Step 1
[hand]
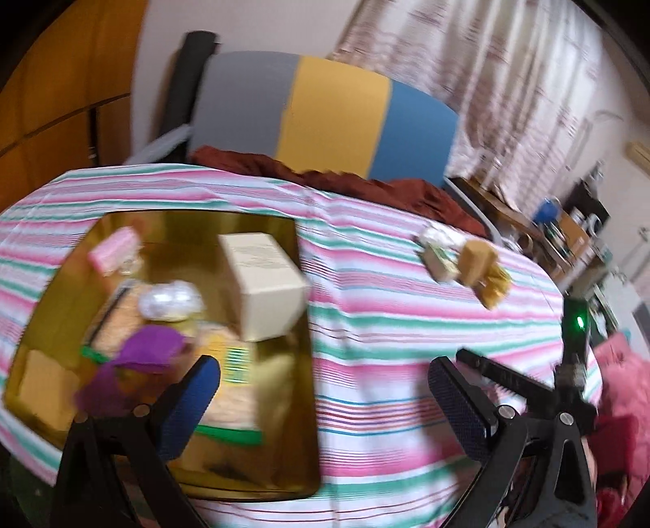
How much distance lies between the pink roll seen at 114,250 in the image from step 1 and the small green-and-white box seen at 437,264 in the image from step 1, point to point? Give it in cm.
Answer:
My estimate is 47.2 cm.
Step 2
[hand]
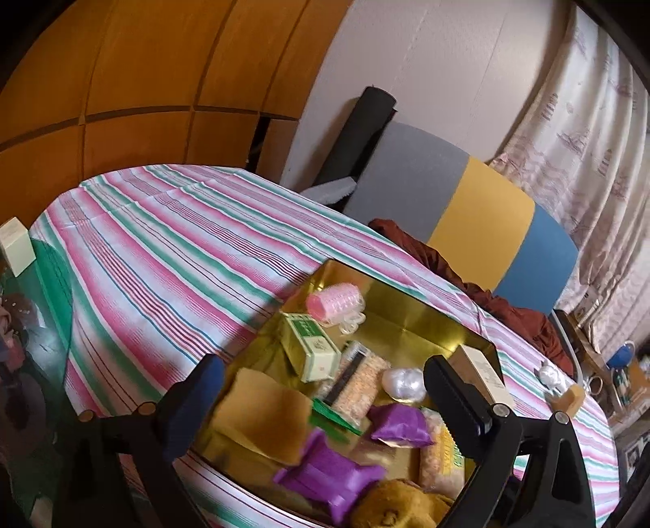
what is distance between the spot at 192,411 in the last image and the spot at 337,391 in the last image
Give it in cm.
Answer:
The distance is about 15.1 cm.
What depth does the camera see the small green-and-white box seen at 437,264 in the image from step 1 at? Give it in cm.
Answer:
Roughly 38.5 cm from the viewpoint.
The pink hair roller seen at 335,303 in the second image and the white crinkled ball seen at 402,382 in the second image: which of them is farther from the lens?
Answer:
It would be the pink hair roller.
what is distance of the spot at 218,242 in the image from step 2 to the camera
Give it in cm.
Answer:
35.6 cm.
